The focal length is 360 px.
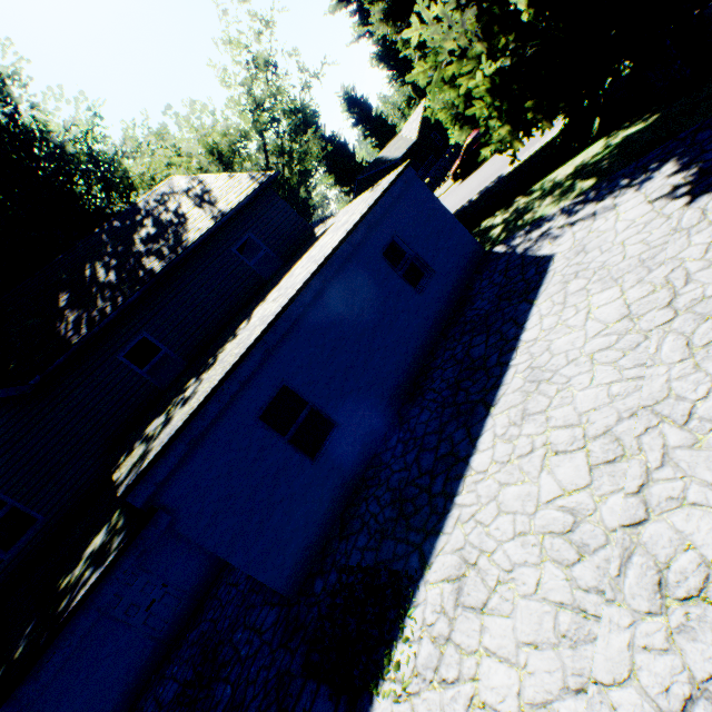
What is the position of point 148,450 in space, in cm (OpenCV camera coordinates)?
(-365, 166, 627)

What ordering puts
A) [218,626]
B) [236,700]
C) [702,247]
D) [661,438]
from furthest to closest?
1. [218,626]
2. [236,700]
3. [702,247]
4. [661,438]

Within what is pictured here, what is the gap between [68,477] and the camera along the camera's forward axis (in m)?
9.12

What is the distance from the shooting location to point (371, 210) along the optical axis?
9023mm

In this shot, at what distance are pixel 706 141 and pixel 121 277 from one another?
1446cm

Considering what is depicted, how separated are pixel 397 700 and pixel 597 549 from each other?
2.54 meters

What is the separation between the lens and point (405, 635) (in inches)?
159

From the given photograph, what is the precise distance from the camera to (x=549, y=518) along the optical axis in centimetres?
371

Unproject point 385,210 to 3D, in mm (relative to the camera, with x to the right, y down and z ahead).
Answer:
(772, -3804, 9328)

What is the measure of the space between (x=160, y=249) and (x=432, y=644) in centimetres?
1282

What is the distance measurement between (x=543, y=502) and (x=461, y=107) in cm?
1089

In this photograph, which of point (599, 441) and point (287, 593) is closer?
point (599, 441)

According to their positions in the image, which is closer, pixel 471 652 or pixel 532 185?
pixel 471 652

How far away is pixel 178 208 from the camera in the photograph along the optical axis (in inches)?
552

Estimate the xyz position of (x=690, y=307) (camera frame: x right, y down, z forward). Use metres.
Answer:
(3.84, -0.56, 4.09)

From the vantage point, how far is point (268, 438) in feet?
22.1

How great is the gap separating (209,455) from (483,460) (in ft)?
14.8

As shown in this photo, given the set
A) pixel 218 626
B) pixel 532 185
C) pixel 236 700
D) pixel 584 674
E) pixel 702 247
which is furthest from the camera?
pixel 532 185

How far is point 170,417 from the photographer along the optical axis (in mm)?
6961

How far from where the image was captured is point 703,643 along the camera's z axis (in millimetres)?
2346

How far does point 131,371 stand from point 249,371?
18.5ft

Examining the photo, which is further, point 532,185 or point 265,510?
point 532,185

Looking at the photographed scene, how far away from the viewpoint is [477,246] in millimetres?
10750
